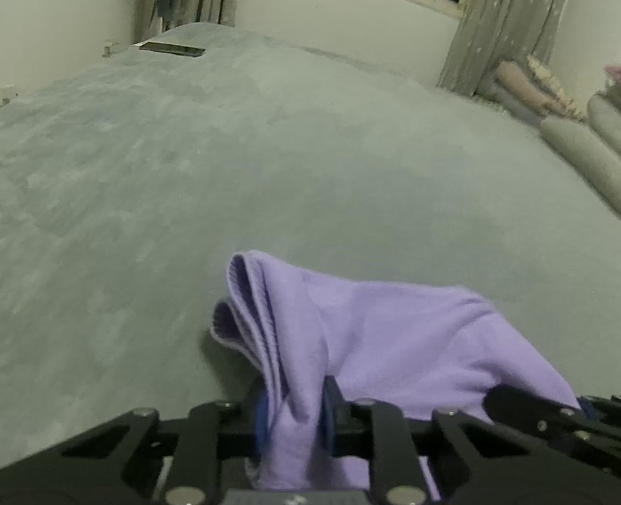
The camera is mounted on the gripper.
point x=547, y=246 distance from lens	17 inches
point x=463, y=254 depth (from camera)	13 inches
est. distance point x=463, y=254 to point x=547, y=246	7 inches
